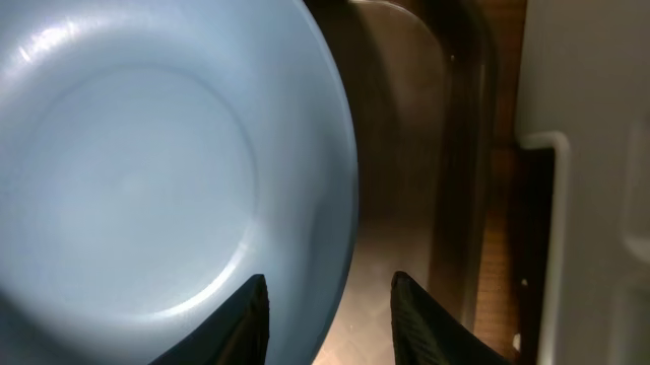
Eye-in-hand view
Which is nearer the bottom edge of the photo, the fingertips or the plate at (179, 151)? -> the fingertips
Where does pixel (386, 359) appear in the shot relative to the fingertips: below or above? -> below
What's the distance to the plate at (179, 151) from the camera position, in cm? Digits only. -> 15.0
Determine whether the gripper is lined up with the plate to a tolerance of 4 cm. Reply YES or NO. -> NO
